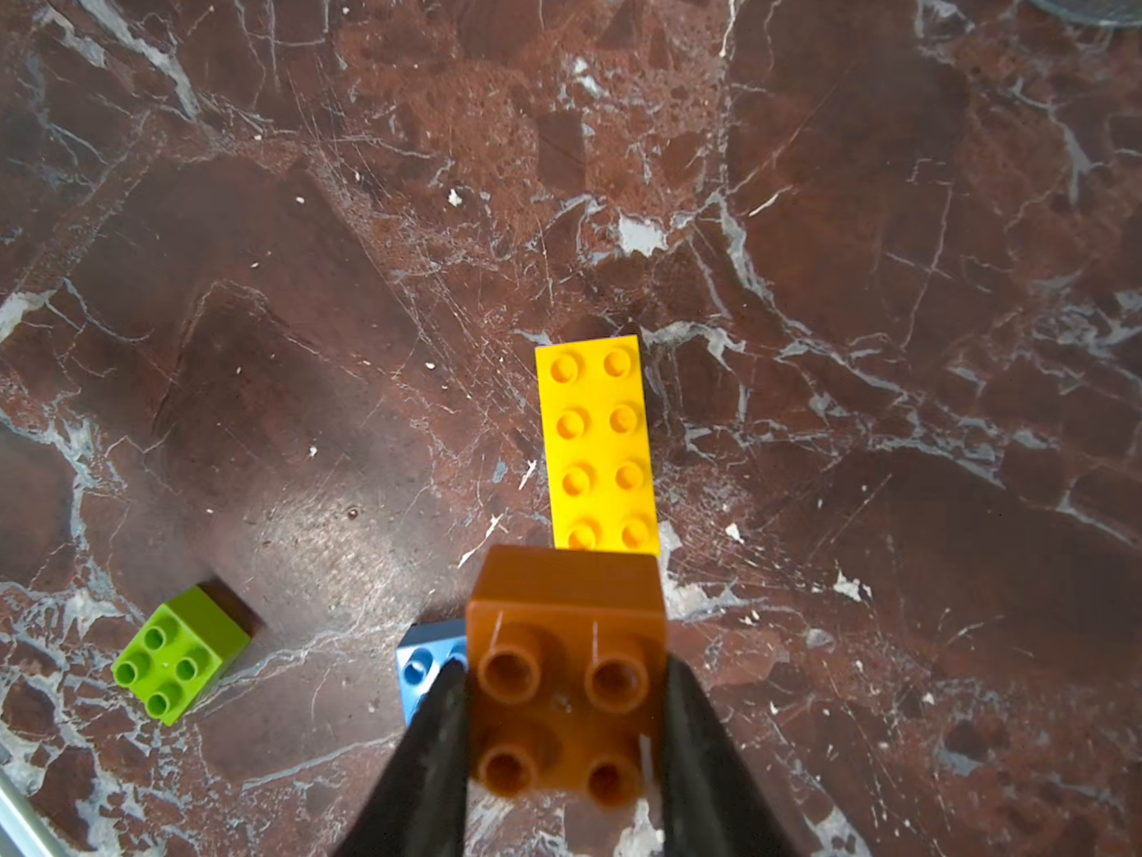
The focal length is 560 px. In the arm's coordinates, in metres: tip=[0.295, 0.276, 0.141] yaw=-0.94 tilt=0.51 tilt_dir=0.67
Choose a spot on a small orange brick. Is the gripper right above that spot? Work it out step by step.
Small orange brick: at (565, 664)
Going straight down, the gripper lands at: (564, 683)
Error right in the image ≈ 0.000 m
Error up in the image ≈ 0.007 m
Image right, in the arm's axes = (cos(yaw), sin(yaw)) = (cos(-0.94), sin(-0.94)) = (0.590, -0.808)
Image up, in the arm's axes = (-sin(yaw), cos(yaw)) = (0.808, 0.590)
Move = error right · image right + error up · image up = 0.000 · (0.590, -0.808) + 0.007 · (0.808, 0.590) = (0.006, 0.004) m
Goal = tip + move = (0.295, 0.276) + (0.006, 0.004) = (0.301, 0.280) m
Distance to move = √(0.006² + 0.004²) = 0.007 m
Lined up (within 0.02 m)? 0.007 < 0.02, so yes
